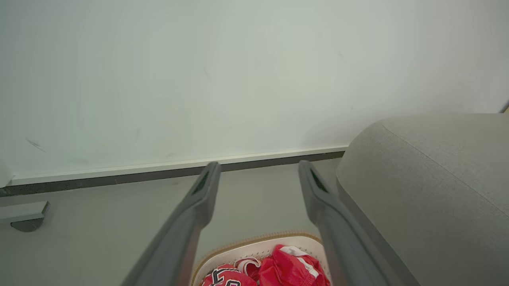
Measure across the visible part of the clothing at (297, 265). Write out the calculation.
True size ≈ 13.2 cm
Endpoints: (261, 265), (319, 265)
Apparent size = 319 − 261 = 58 px
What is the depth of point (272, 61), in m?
0.570
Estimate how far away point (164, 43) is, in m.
0.464
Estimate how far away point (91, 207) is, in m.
0.578
